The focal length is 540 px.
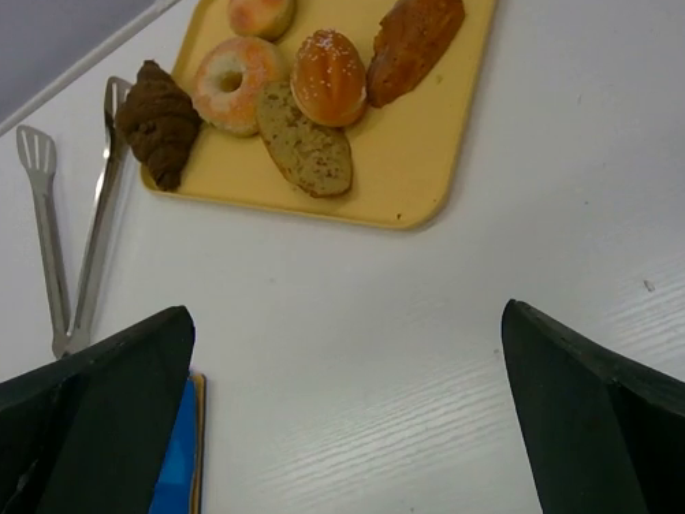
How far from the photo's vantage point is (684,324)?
0.27 metres

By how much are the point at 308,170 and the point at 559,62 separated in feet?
0.60

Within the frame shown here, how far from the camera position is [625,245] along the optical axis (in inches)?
11.63

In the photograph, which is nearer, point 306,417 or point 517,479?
point 517,479

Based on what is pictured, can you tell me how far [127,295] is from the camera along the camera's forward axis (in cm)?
48.3

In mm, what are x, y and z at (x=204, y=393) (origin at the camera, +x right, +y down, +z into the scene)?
(-103, 102, 411)

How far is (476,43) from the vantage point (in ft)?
1.22

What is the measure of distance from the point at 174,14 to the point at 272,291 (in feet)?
1.12

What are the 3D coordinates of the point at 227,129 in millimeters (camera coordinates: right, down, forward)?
(-94, -105, 446)

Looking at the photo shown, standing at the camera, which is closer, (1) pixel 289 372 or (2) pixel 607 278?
(2) pixel 607 278

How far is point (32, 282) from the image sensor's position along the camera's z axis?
55.8 centimetres

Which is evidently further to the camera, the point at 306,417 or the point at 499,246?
the point at 306,417

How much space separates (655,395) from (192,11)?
57.6 centimetres

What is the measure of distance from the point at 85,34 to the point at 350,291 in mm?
474

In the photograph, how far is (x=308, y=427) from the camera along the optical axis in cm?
36.3

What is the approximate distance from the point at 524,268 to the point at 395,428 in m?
0.12

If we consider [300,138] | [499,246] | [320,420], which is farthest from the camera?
[300,138]

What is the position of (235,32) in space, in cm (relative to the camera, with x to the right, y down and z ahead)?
(-9.2, -19.5, 46.7)

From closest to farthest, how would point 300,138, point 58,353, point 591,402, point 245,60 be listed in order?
point 591,402, point 300,138, point 245,60, point 58,353

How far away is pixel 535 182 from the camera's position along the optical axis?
1.082ft

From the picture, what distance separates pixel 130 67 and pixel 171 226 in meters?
0.21

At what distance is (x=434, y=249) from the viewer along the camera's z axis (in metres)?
0.35

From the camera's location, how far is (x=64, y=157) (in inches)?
23.24
